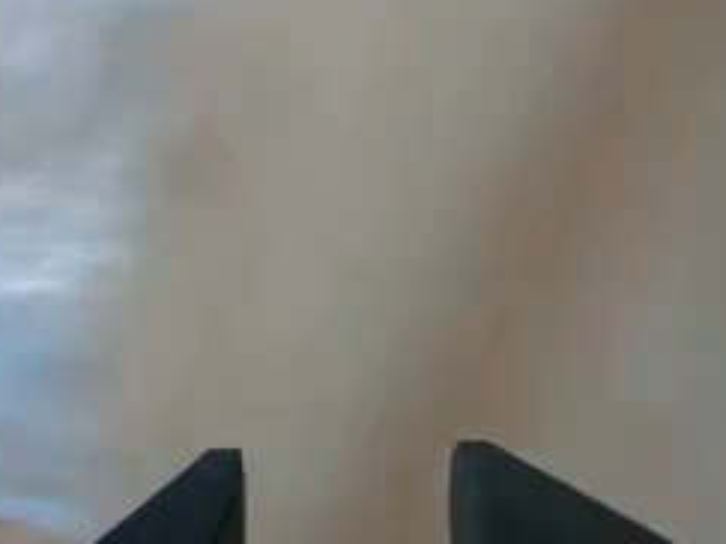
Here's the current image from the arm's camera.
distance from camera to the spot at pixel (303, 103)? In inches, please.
~9.9 in
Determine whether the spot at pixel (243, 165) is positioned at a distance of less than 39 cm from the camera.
yes
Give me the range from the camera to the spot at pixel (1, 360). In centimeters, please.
~23.3 cm
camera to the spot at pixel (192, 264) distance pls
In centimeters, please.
~23.6 cm
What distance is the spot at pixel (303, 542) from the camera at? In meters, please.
~0.203 m
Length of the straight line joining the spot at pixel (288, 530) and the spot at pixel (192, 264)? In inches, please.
~2.8 in
